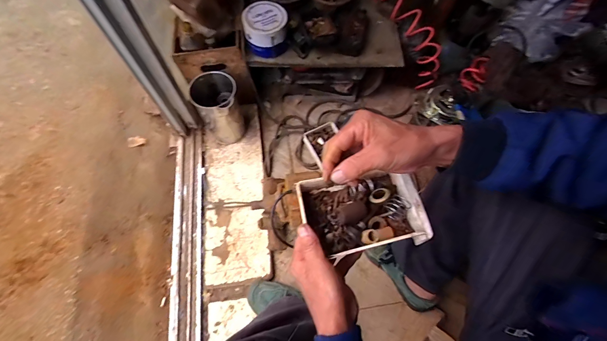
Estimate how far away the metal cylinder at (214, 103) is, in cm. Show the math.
Endpoints: (211, 71), (227, 144)
Actual size: about 24.0 cm
Size in pixels = sqrt((227 - 211)^2 + (144 - 71)^2) = 75 px
Focal length: about 280 px
Distance = focal length * actual size / size in pixels = 280 * 24.0 / 75 = 89.6 cm
